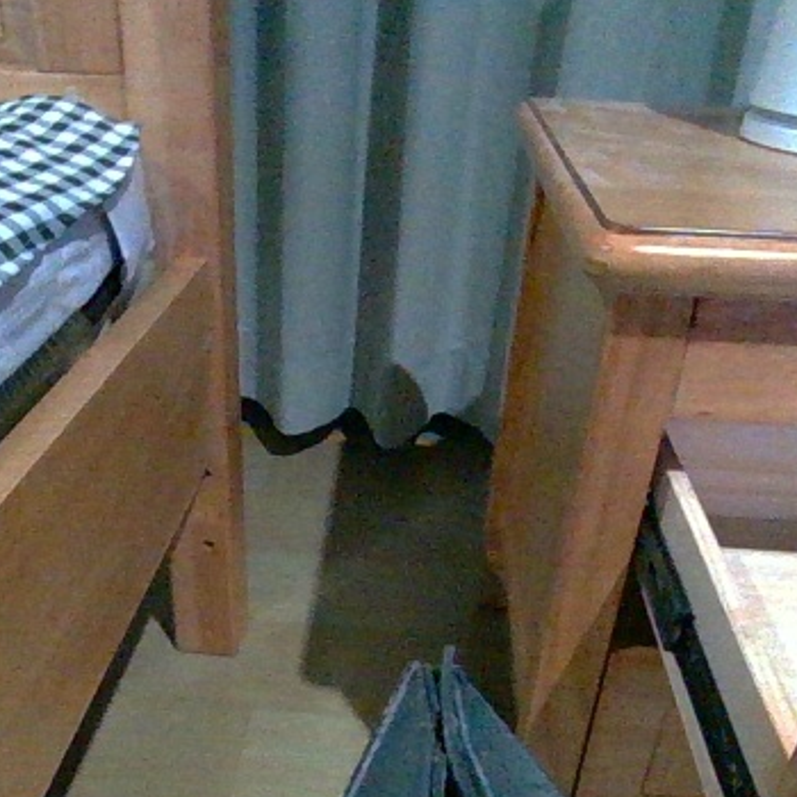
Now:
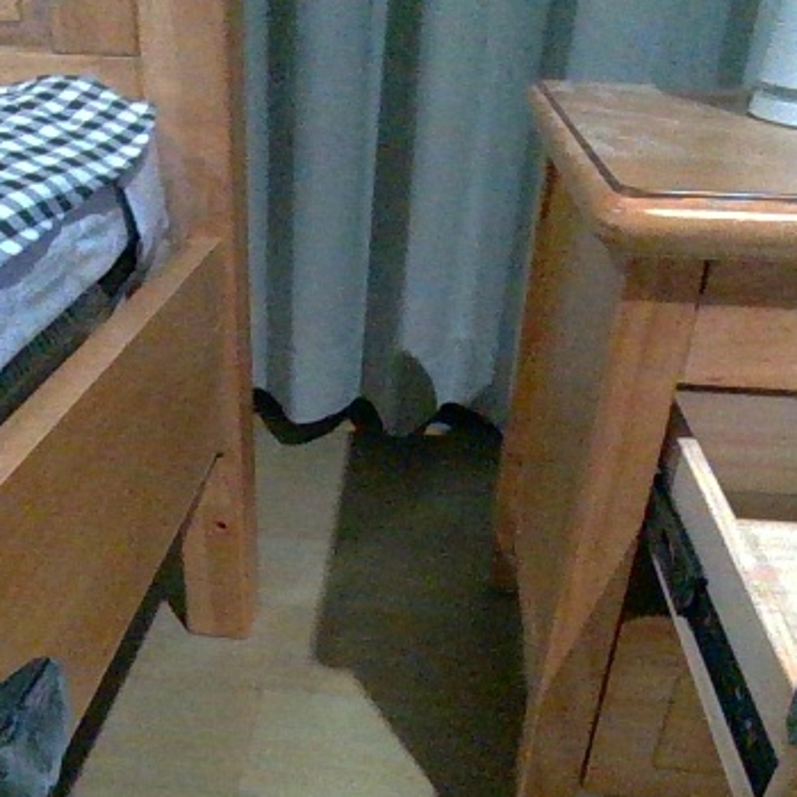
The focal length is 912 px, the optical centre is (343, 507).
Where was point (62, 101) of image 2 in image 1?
[45, 123]
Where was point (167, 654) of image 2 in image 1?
[154, 672]
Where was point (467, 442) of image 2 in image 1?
[459, 453]
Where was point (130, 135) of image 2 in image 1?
[114, 158]
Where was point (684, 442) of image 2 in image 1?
[673, 476]
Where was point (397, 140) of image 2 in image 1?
[387, 151]
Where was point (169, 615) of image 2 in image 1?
[157, 632]
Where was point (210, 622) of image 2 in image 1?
[198, 640]
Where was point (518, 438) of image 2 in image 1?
[508, 456]
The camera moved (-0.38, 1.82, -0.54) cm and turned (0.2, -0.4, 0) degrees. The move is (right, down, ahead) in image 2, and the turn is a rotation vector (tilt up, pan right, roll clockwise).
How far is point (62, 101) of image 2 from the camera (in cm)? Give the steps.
In image 1: (45, 123)
Lens distortion: small
Corrected for the turn = (45, 123) rotated by (-0.2, 0.4, 0) degrees = (52, 128)
Parallax in y = 128 − 101 = 27 px
Pixels from centre = 128 − 507 = -379 px
Depth = (focal length × move down − pixels from centre × move ahead) / parallax = (912 × 1.82 − (-379) × (-0.54)) / 27 = (1659.84 − 204.66) / 27 = 1455.18 / 27 = 53.9 cm
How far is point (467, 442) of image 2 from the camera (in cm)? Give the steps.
In image 1: (459, 453)
Lens distortion: small
Corrected for the turn = (459, 453) rotated by (-0.2, 0.4, 0) degrees = (465, 456)
Parallax in y = 456 − 442 = 14 px
Pixels from centre = 456 − 507 = -51 px
Depth = (focal length × move down − pixels from centre × move ahead) / parallax = (912 × 1.82 − (-51) × (-0.54)) / 14 = (1659.84 − 27.54) / 14 = 1632.3 / 14 = 116.6 cm
